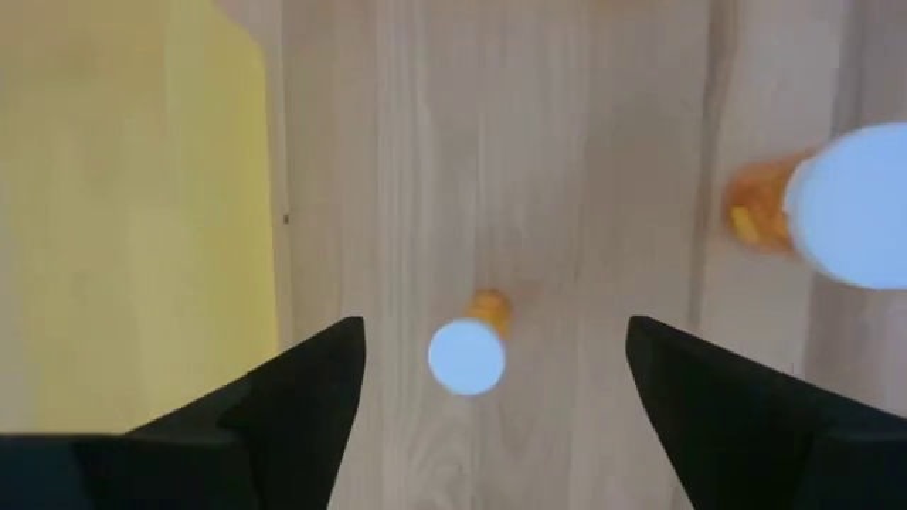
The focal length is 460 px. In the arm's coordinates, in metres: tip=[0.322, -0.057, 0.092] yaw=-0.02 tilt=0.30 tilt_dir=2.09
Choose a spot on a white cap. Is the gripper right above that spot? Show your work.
White cap: pixel (468, 360)
Where the gripper would land: (516, 280)
Offset right in the picture ≈ -0.014 m
Offset up in the picture ≈ -0.019 m
Picture right, in the arm's axes = (cos(yaw), sin(yaw)) = (cos(-0.02), sin(-0.02)) = (1.000, -0.020)
Picture up, in the arm's axes = (-sin(yaw), cos(yaw)) = (0.020, 1.000)
Move = offset right · picture right + offset up · picture up = -0.014 · (1.000, -0.020) + (-0.019) · (0.020, 1.000) = (-0.014, -0.019) m
Target = tip + move = (0.322, -0.057) + (-0.014, -0.019) = (0.308, -0.076) m
Distance to move = √((-0.014)² + (-0.019)²) = 0.024 m
Lined up (within 0.02 m)? 0.024 ≥ 0.02, so no
